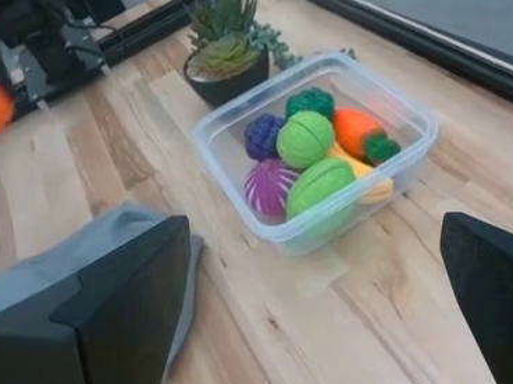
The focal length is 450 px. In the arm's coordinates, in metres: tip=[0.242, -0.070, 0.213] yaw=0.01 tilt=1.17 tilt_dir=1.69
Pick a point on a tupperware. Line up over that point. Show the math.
Tupperware: at (313, 150)
Where the gripper would land: below the picture
Error right in the picture ≈ -0.021 m
Error up in the picture ≈ 0.200 m
Picture right, in the arm's axes = (cos(yaw), sin(yaw)) = (cos(0.01), sin(0.01)) = (1.000, 0.010)
Picture up, in the arm's axes = (-sin(yaw), cos(yaw)) = (-0.010, 1.000)
Move = error right · picture right + error up · picture up = -0.021 · (1.000, 0.010) + 0.200 · (-0.010, 1.000) = (-0.023, 0.200) m
New position = tip + move = (0.242, -0.070) + (-0.023, 0.200) = (0.219, 0.130) m
Distance to move = √((-0.023)² + 0.200²) = 0.201 m
Lined up before the move (within 0.02 m)? 0.201 ≥ 0.02, so no
